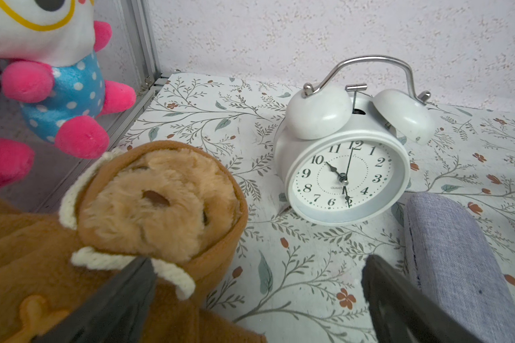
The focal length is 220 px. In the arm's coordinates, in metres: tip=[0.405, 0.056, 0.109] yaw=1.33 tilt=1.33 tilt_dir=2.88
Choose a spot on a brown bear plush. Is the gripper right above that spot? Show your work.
Brown bear plush: at (155, 203)
Where the gripper would land: (255, 328)
Offset right in the picture ≈ -0.060 m
Offset up in the picture ≈ 0.037 m
Picture right, in the arm's axes = (cos(yaw), sin(yaw)) = (cos(1.33), sin(1.33)) = (0.238, 0.971)
Picture up, in the arm's axes = (-sin(yaw), cos(yaw)) = (-0.971, 0.238)
Move = offset right × picture right + offset up × picture up = -0.060 × (0.238, 0.971) + 0.037 × (-0.971, 0.238) = (-0.050, -0.049) m
New position = tip + move = (0.405, 0.056) + (-0.050, -0.049) = (0.355, 0.007) m
Length of the move = √((-0.050)² + (-0.049)²) = 0.070 m
Lined up (within 0.02 m)? 0.070 ≥ 0.02, so no
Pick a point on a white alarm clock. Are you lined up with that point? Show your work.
White alarm clock: at (342, 162)
Where the gripper would land: (255, 328)
Offset right in the picture ≈ 0.066 m
Offset up in the picture ≈ 0.086 m
Picture right, in the arm's axes = (cos(yaw), sin(yaw)) = (cos(1.33), sin(1.33)) = (0.238, 0.971)
Picture up, in the arm's axes = (-sin(yaw), cos(yaw)) = (-0.971, 0.238)
Move = offset right × picture right + offset up × picture up = 0.066 × (0.238, 0.971) + 0.086 × (-0.971, 0.238) = (-0.068, 0.085) m
New position = tip + move = (0.405, 0.056) + (-0.068, 0.085) = (0.337, 0.141) m
Length of the move = √((-0.068)² + 0.085²) = 0.109 m
Lined up (within 0.02 m)? 0.109 ≥ 0.02, so no
